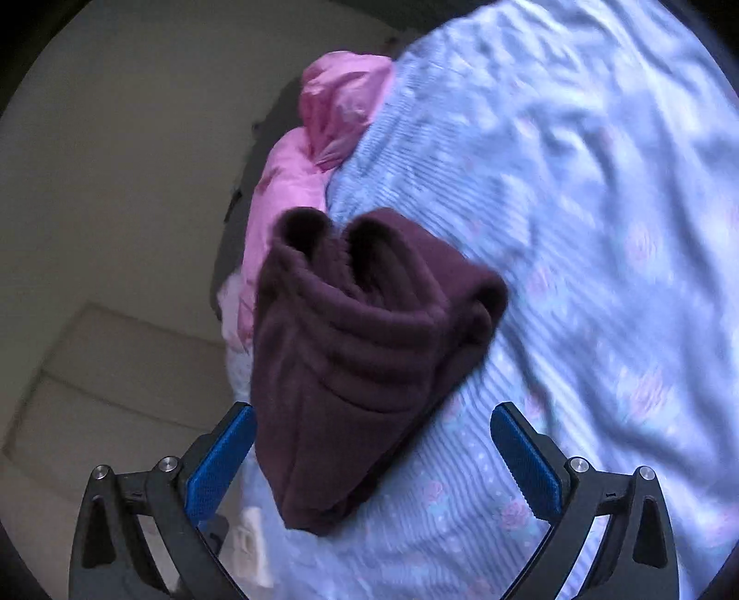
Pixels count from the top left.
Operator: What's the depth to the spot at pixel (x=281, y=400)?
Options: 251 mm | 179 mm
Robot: 179 mm
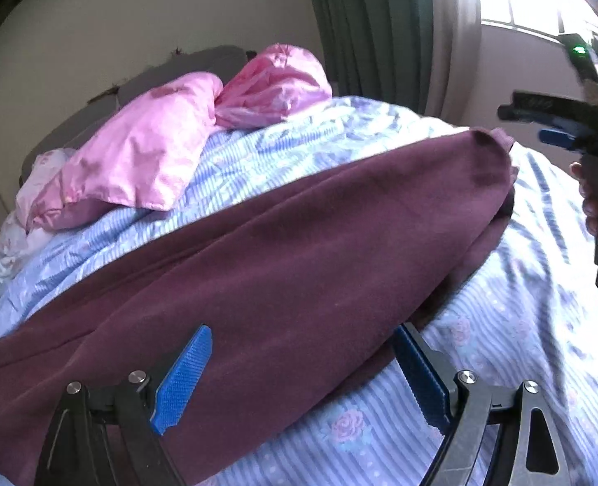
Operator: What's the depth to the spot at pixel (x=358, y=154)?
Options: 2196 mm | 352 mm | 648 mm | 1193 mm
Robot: 352 mm
